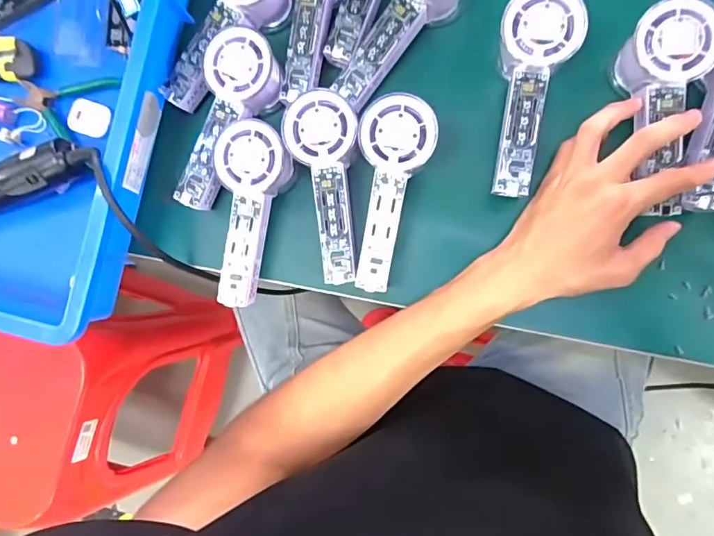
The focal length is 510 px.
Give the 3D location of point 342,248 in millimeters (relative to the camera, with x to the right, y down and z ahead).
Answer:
(-12, -15, 403)

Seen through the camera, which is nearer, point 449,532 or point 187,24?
point 449,532

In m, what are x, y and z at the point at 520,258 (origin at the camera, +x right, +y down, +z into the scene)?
(0.119, -0.007, 0.374)

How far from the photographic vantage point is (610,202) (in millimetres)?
352

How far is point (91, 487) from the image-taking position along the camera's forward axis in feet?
2.536

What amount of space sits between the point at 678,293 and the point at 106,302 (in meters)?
0.468

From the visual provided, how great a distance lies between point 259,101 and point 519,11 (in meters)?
0.211

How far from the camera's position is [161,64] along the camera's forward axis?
42.7cm

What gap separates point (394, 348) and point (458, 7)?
0.297 meters

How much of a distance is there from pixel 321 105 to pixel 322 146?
30 millimetres

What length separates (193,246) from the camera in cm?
45.9

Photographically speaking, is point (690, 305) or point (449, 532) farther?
point (690, 305)

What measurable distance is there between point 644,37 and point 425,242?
21.3 cm

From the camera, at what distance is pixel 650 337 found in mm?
413

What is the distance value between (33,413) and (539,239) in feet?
2.451

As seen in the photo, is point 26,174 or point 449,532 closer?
point 449,532

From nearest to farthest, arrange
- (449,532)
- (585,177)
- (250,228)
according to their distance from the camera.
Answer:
(449,532), (585,177), (250,228)

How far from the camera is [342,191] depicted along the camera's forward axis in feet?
1.320

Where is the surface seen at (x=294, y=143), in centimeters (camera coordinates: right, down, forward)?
(-4.9, -9.7, 39.0)

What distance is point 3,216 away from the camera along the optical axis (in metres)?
0.459

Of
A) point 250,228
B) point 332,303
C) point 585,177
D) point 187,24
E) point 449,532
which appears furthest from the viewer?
point 332,303

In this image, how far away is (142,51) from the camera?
0.393 m

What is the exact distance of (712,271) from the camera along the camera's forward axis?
402mm
